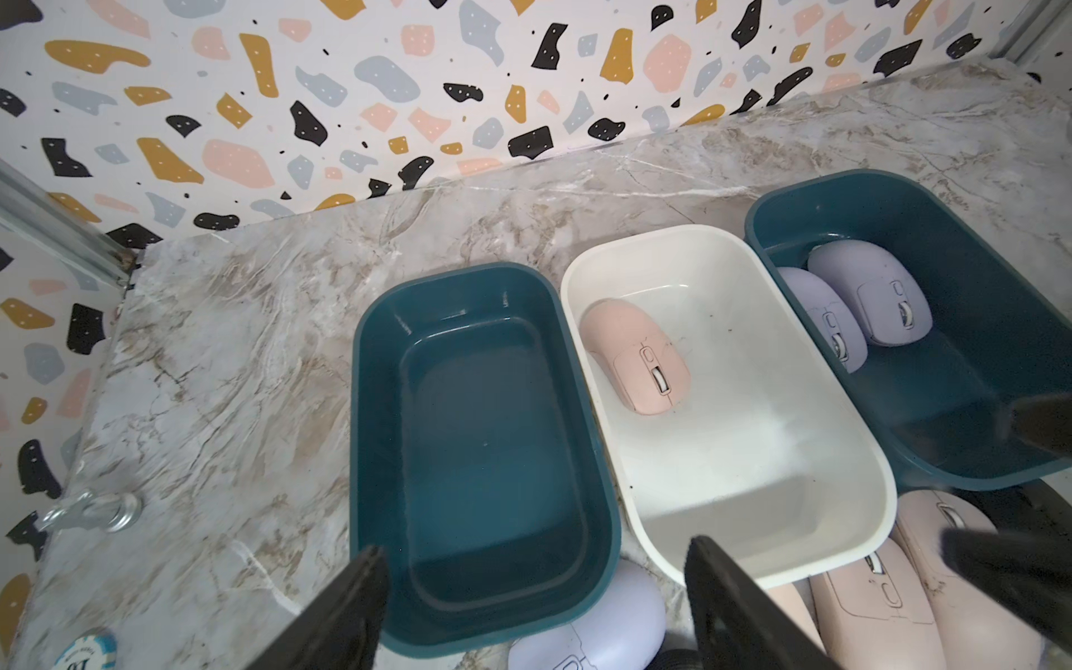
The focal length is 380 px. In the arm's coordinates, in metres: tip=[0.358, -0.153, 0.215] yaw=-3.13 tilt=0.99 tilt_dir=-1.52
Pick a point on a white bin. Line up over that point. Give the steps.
White bin: at (761, 468)
Spot straight below the gripper: (546, 572)
Error right in the picture: about 0.169 m
Error up in the picture: about 0.065 m
Picture right, in the arm's axes = (cos(yaw), sin(yaw)) = (cos(-3.13), sin(-3.13)) = (-1.000, -0.012)
Picture up, in the arm's axes = (-sin(yaw), cos(yaw)) = (0.012, -1.000)
Move = error right * picture right + error up * picture up = 0.169 * (-1.000, -0.012) + 0.065 * (0.012, -1.000) = (-0.168, -0.067) m
Goal = tip + move = (0.358, -0.153) + (-0.168, -0.067) = (0.190, -0.220) m
Distance to move = sqrt((-0.168)^2 + (-0.067)^2) = 0.181 m
Lined up to begin with (within 0.02 m)? 0.181 >= 0.02, so no
